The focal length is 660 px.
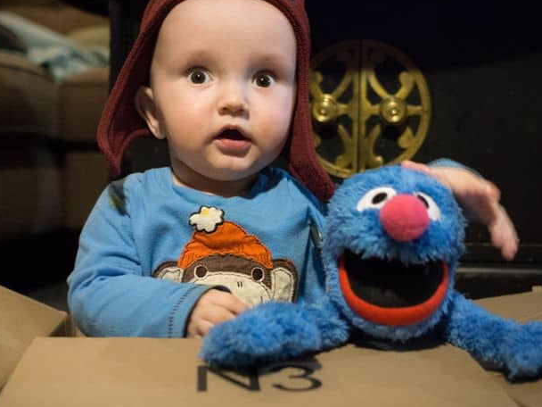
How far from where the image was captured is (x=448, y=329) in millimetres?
581

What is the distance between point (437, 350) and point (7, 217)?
121cm

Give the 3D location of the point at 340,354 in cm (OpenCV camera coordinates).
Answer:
(5, 12, 52)

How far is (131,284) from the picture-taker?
2.08 ft

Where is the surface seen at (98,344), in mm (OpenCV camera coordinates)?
(-138, 112, 527)

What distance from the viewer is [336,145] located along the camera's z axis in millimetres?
1006

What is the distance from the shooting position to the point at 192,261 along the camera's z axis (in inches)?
27.7

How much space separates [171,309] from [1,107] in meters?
1.00

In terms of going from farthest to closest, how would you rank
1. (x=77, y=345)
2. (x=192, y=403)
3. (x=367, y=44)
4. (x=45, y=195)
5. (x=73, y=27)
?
1. (x=73, y=27)
2. (x=45, y=195)
3. (x=367, y=44)
4. (x=77, y=345)
5. (x=192, y=403)

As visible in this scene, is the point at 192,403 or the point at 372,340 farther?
the point at 372,340

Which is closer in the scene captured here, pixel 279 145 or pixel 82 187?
pixel 279 145

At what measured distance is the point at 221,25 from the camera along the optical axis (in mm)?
674

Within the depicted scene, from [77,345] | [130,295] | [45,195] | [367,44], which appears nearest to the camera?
[77,345]

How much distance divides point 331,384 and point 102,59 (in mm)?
1774

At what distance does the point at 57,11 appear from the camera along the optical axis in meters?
2.34

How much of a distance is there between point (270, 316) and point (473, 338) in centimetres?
19

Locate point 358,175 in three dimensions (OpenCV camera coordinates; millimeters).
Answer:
(76, -24, 566)

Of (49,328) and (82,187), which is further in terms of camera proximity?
(82,187)

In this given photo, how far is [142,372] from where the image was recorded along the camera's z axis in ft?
1.53

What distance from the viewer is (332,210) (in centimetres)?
56

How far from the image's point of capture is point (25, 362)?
490 mm

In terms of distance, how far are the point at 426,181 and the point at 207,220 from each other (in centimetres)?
27

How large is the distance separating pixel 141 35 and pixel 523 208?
623 millimetres
